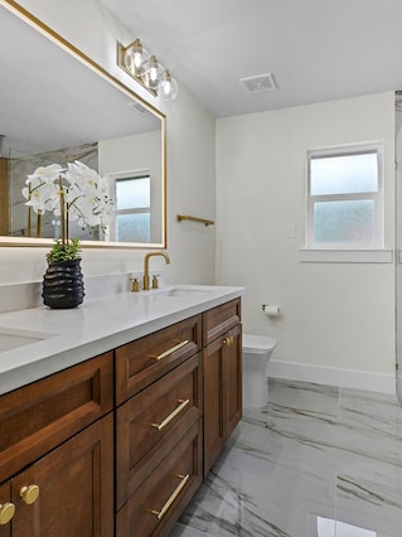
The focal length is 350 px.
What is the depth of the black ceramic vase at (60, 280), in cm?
133.5
